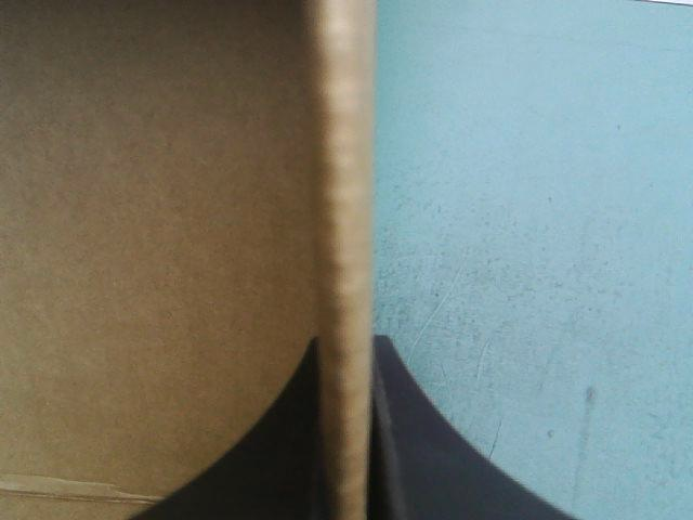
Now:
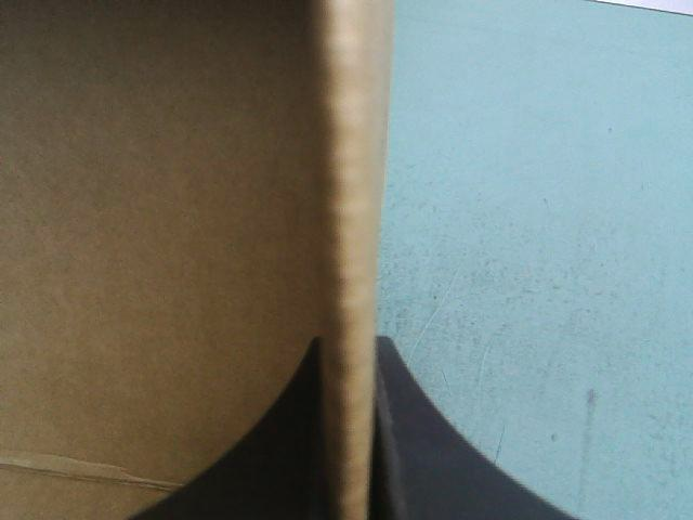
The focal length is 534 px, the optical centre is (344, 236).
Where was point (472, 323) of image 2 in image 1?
[472, 320]
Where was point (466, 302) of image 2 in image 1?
[467, 300]
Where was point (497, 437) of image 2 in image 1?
[494, 431]
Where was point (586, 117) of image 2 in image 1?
[594, 115]
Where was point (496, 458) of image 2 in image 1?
[491, 453]
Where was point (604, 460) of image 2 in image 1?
[602, 457]
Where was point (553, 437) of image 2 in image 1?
[550, 432]
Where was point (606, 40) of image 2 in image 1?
[618, 37]
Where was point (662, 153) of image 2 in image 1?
[672, 149]
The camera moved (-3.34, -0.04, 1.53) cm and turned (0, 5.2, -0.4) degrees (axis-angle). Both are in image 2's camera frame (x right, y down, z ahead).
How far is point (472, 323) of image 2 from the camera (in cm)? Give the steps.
In image 1: (472, 320)
Lens distortion: small
Corrected for the turn = (472, 320) rotated by (0, -5.2, 0.4) degrees = (421, 319)
Shift in x = 421 - 472 = -51 px
Pixels from centre = 421 - 344 = 77 px
Depth = (focal length × move right - pixels from centre × move ahead) / shift = (534 × (-3.34) - 77 × 1.53) / (-51) = (-1783.56 - 117.81) / (-51) = -1901.37 / (-51) = 37.3 cm
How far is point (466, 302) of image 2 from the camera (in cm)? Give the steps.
In image 1: (467, 300)
Lens distortion: small
Corrected for the turn = (467, 300) rotated by (0, -5.2, 0.4) degrees = (416, 300)
Shift in x = 416 - 466 = -50 px
Pixels from centre = 416 - 344 = 72 px
Depth = (focal length × move right - pixels from centre × move ahead) / shift = (534 × (-3.34) - 72 × 1.53) / (-50) = (-1783.56 - 110.16) / (-50) = -1893.72 / (-50) = 37.9 cm
